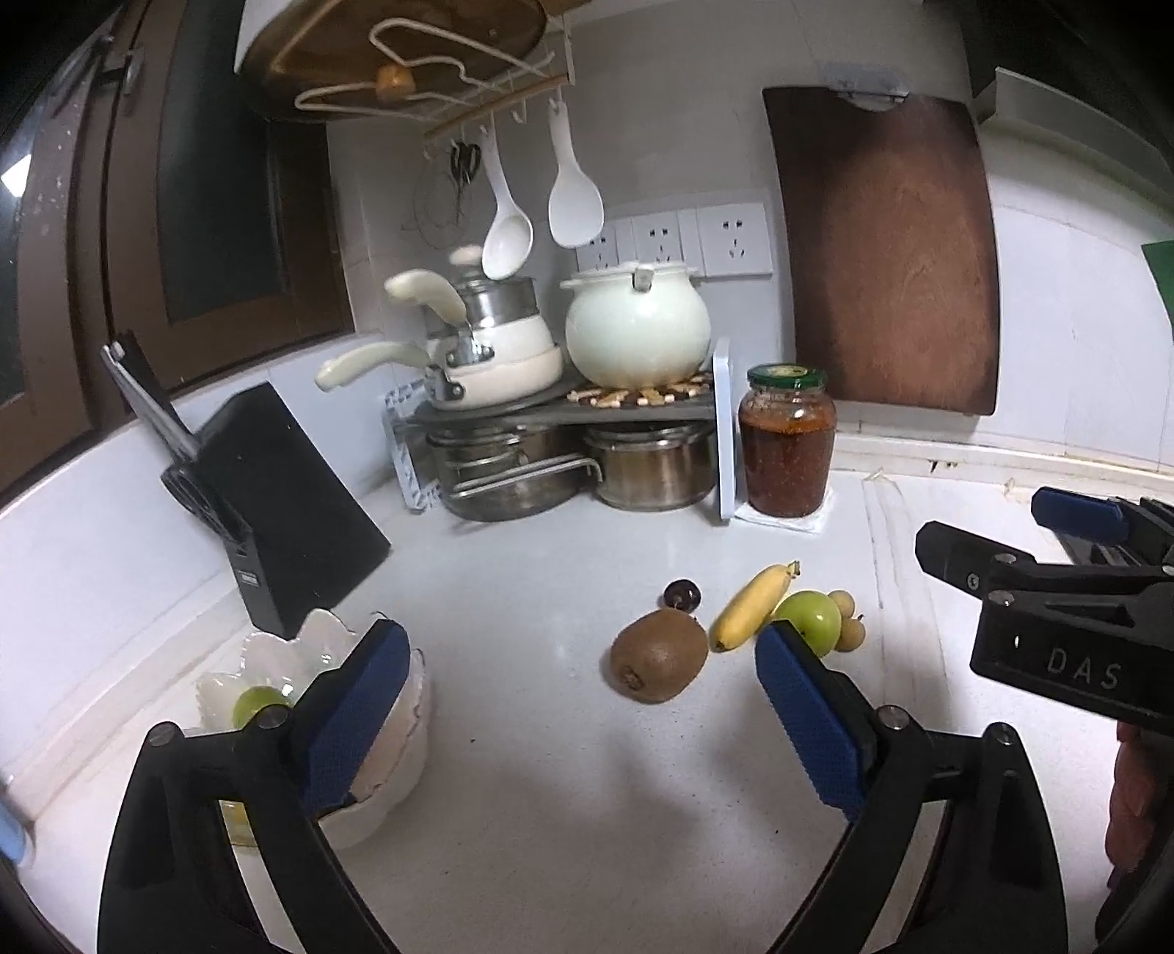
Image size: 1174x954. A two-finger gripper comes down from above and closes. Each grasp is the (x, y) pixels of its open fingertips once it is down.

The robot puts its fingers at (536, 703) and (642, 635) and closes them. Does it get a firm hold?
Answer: No

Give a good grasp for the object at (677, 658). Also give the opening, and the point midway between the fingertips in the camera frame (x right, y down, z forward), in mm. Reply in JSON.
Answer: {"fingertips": [[610, 700], [717, 633]], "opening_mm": 87, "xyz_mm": [54, 106, 268]}

